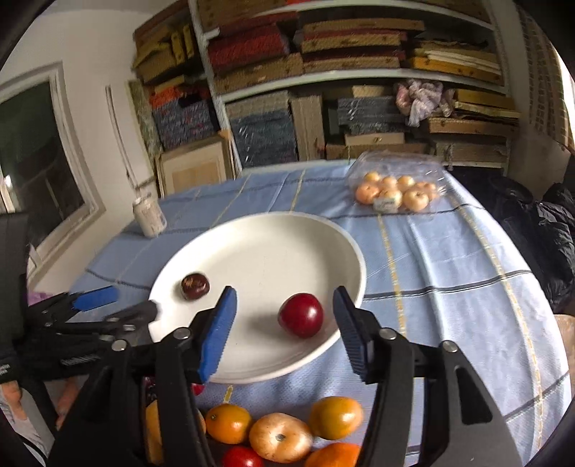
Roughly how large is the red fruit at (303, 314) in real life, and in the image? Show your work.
Physical span ≈ 4.0 cm
Endpoints: (286, 332), (318, 300)
Span in the image = √((318 − 286)² + (332 − 300)²) = 45 px
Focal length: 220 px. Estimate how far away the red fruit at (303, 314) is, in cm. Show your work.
Distance from the camera = focal length × physical span ÷ span in the image = 220 × 4.0 ÷ 45 = 19.6 cm
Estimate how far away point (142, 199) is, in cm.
43.2
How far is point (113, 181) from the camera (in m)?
1.117
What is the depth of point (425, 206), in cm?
31.3
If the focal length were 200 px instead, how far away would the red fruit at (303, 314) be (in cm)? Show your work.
Distance from the camera = focal length × physical span ÷ span in the image = 200 × 4.0 ÷ 45 = 17.8 cm
